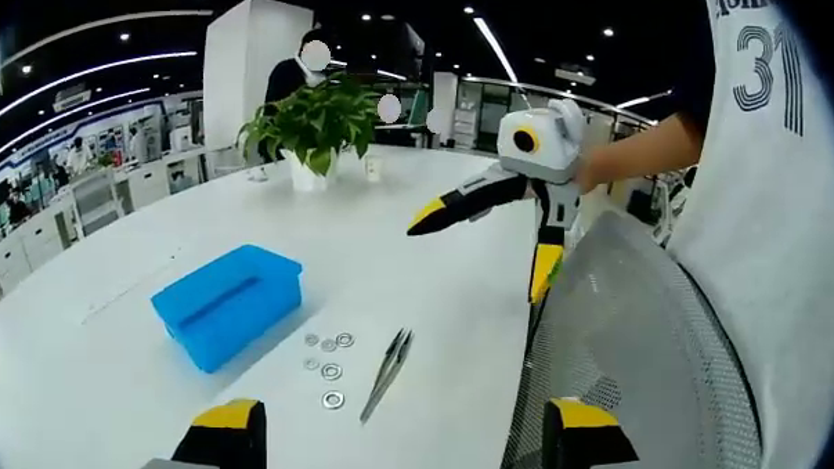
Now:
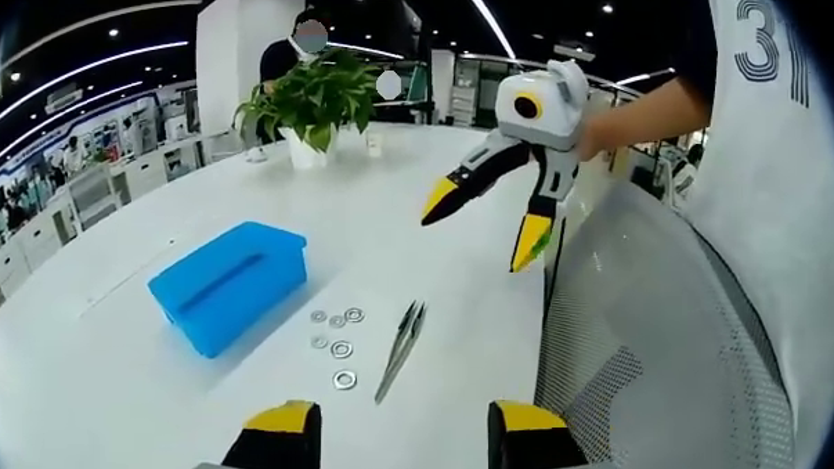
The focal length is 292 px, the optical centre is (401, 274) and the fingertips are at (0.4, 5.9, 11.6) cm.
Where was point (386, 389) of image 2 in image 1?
[371, 410]
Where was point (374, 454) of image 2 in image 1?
out of view
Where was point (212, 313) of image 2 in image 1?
[211, 330]
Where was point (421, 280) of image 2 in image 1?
[410, 306]
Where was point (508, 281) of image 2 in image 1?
[496, 310]
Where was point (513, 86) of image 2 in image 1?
[513, 120]
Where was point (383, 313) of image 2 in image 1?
[372, 339]
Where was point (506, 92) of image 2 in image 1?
[506, 126]
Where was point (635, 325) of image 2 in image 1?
[619, 354]
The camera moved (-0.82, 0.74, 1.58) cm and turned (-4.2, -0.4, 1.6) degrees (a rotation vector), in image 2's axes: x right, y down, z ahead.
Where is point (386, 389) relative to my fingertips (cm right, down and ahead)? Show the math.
Match in image 1: (371, 410)
Lens distortion: small
With the camera's turn undone = (371, 410) rotated by (4.2, 0.4, -1.6) degrees = (377, 385)
Parallax in x = 377 − 386 = -9 px, too small to triangulate
Depth by eye ≈ 21.8 cm
Right of the camera ≈ -1.2 cm
Down from the camera ≈ 9.1 cm
From the fingertips = (right, down, depth) − fingertips = (-1.2, 9.1, 21.8) − (0.4, 5.9, 11.6) = (-1.6, 3.2, 10.2) cm
Would closing now pinch that exact spot? no
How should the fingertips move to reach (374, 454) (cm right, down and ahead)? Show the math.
Match in image 1: out of view, so can't triangulate
Depth by eye ≈ 17.3 cm
Right of the camera ≈ -1.9 cm
Down from the camera ≈ 12.4 cm
From the fingertips = (right, down, depth) − fingertips = (-1.9, 12.4, 17.3) − (0.4, 5.9, 11.6) = (-2.3, 6.5, 5.7) cm
Would closing now pinch that exact spot? no
